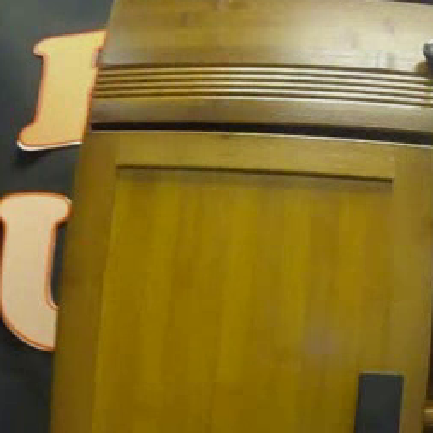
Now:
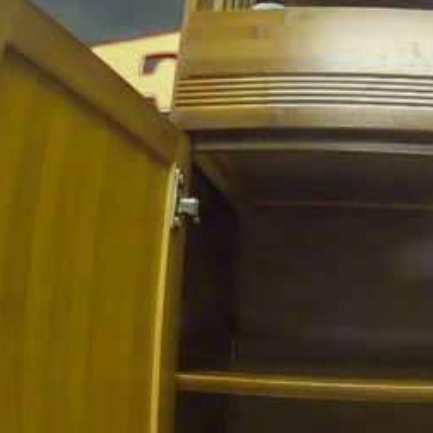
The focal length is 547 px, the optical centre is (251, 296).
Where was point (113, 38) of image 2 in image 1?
[69, 30]
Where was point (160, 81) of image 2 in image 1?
hidden
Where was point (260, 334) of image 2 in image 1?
hidden
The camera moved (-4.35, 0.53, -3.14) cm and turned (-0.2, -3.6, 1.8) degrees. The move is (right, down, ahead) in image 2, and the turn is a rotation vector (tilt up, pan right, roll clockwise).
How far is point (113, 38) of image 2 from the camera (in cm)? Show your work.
Match in image 1: (69, 30)
Lens distortion: too large to triangulate
Estimated depth ~ 103.6 cm
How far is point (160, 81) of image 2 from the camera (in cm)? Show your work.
Match in image 1: hidden, so can't triangulate
Estimated depth ~ 99.1 cm
